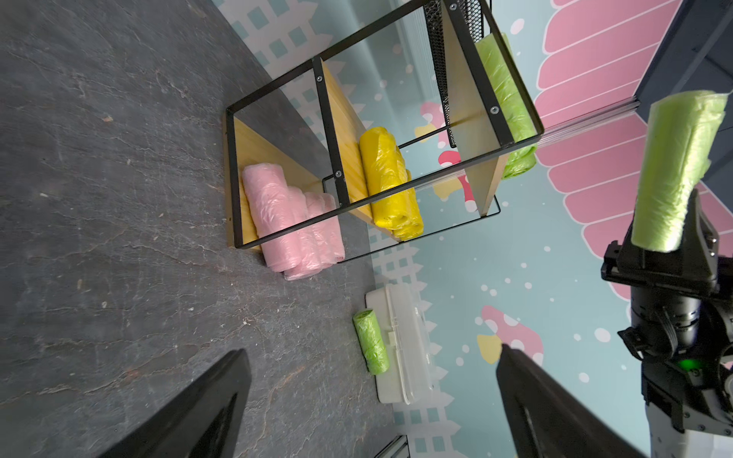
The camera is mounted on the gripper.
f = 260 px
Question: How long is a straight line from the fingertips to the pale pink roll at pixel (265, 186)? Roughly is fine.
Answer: 31 cm

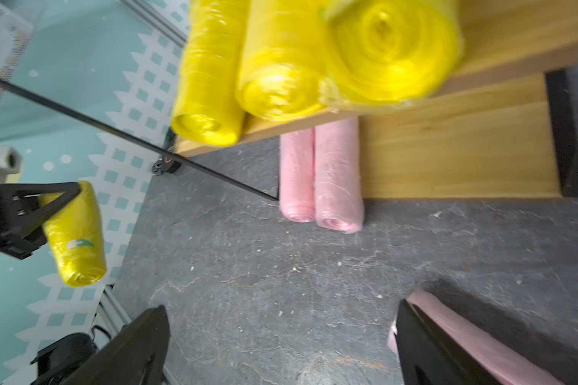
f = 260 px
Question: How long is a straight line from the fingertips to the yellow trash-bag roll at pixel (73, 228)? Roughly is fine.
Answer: 36 cm

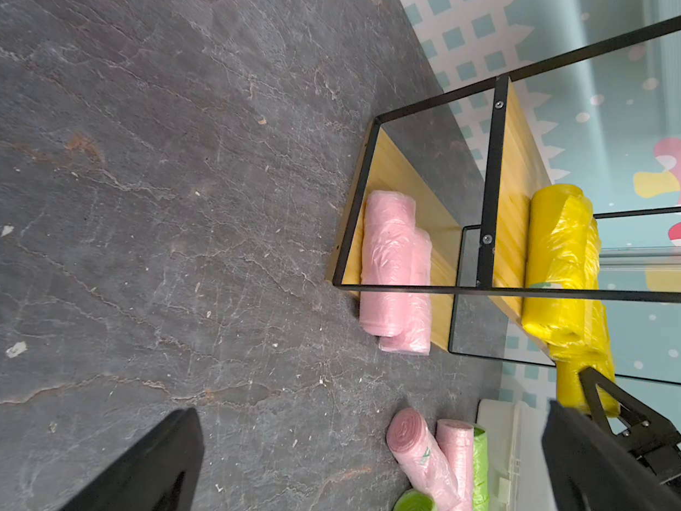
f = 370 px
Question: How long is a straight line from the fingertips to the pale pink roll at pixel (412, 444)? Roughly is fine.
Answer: 38 cm

